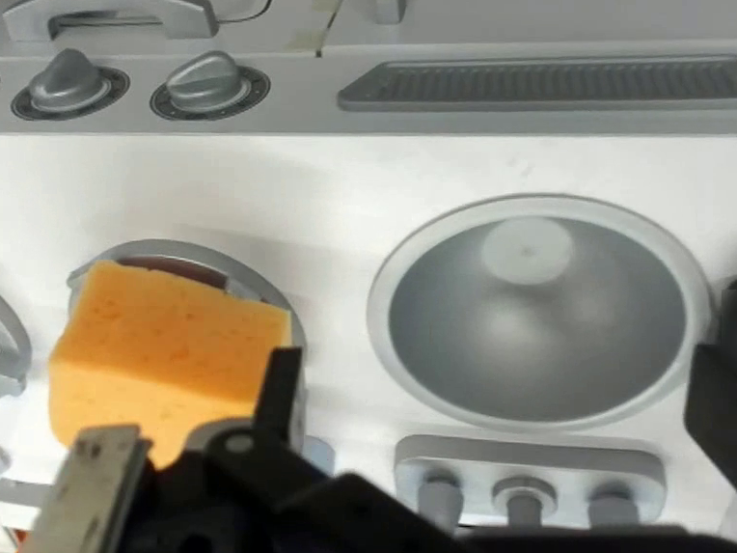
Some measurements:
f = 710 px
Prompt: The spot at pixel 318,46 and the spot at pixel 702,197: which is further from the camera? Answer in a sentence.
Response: For the spot at pixel 318,46 versus the spot at pixel 702,197, the deeper object is the spot at pixel 318,46.

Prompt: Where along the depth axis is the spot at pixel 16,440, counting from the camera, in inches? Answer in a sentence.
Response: The z-distance from the camera to the spot at pixel 16,440 is 19.7 inches.

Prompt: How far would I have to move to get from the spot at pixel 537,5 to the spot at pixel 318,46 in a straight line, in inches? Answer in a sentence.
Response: The distance from the spot at pixel 537,5 to the spot at pixel 318,46 is 5.0 inches.

